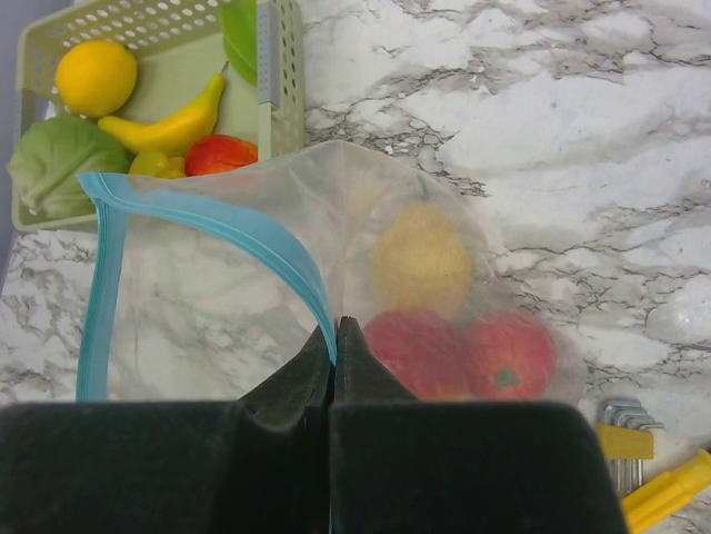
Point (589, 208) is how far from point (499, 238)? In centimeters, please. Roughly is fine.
approx 7 cm
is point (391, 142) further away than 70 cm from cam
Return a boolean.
false
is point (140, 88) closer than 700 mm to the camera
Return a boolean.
true
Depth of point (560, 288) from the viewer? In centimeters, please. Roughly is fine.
Depth: 31 cm.
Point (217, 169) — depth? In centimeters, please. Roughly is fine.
Roughly 37 cm from the viewpoint.
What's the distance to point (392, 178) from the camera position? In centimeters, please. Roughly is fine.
Maybe 36 cm.
